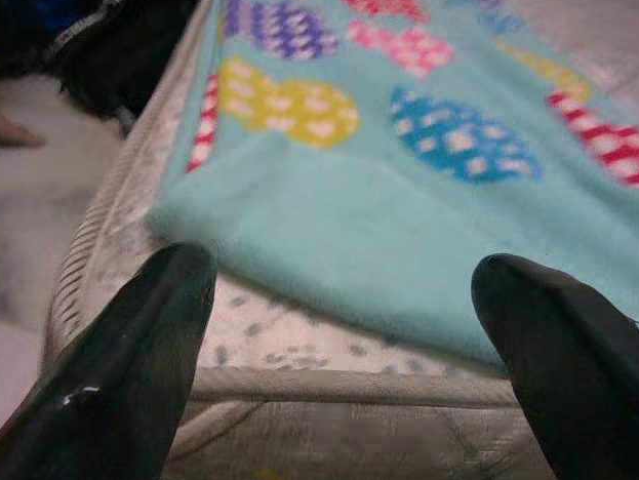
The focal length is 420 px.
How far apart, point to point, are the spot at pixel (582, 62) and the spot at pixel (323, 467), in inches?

~26.8 inches

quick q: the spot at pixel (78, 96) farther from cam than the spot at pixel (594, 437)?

Yes

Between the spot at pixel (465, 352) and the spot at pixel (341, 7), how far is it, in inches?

~18.8 inches

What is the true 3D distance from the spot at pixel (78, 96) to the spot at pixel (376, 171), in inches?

~36.8 inches

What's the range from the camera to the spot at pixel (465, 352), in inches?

~7.7 inches

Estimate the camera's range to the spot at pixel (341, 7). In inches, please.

~20.5 inches

